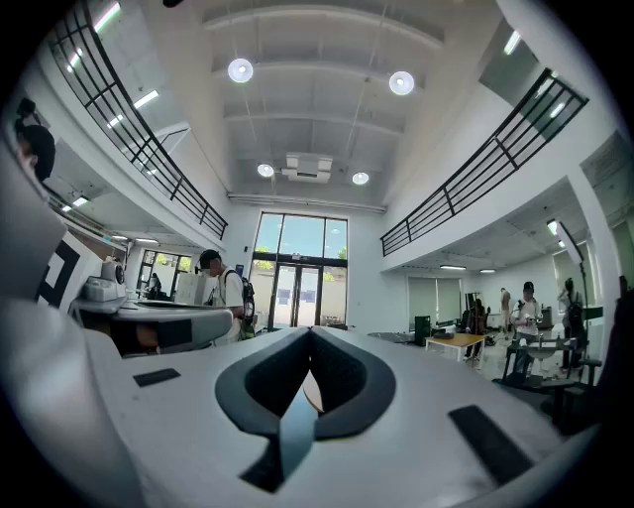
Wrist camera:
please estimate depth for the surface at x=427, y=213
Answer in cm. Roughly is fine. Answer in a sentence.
Measured from the camera, the surface at x=427, y=213 is 295 cm away.
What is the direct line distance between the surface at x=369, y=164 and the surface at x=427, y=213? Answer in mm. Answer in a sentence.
The distance separating the surface at x=369, y=164 and the surface at x=427, y=213 is roughly 2701 mm.
